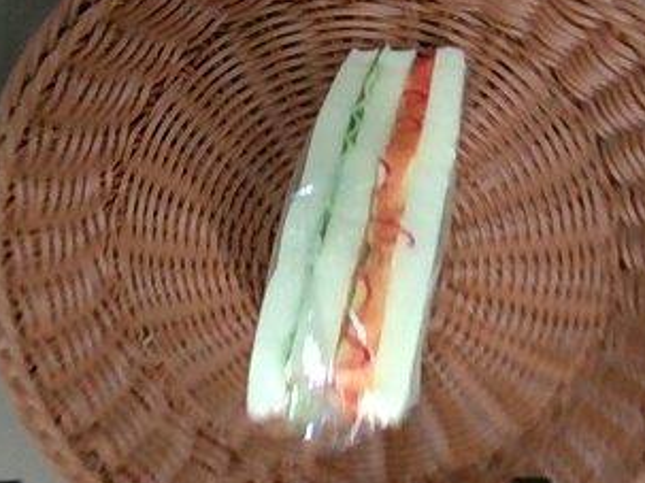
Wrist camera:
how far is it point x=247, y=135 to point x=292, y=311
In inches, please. Around 4.4in.
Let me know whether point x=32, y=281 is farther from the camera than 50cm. No.
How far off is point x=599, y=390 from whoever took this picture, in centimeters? Around 34.0cm.
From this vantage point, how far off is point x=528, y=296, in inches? Around 13.3in.
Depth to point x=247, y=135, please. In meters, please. Around 0.343m.
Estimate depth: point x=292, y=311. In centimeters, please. Around 25.4cm.
